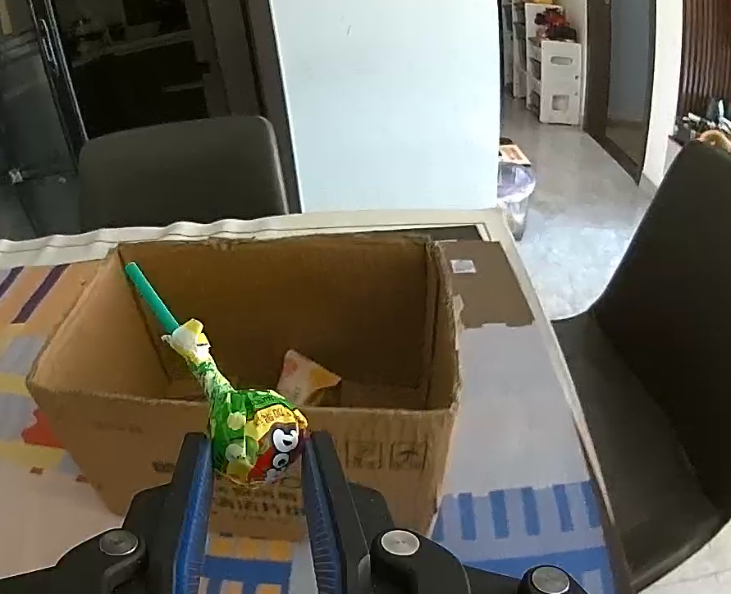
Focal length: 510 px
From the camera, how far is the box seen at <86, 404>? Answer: 23cm.
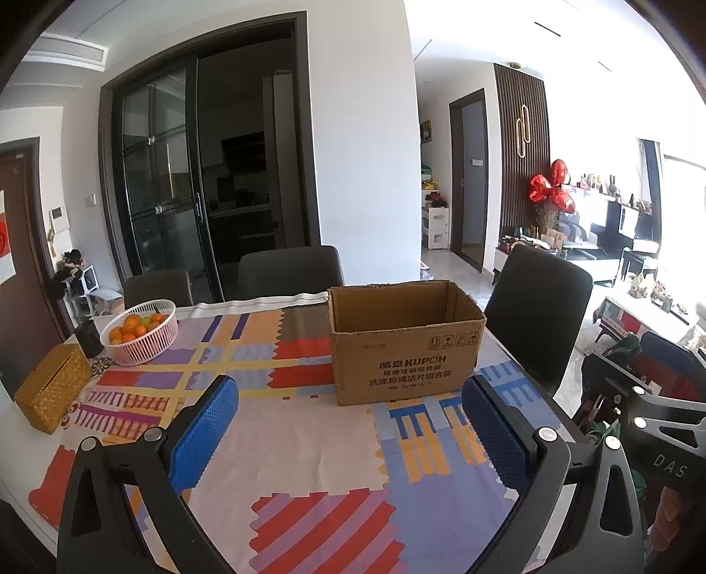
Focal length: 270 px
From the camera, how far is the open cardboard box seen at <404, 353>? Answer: 38cm.
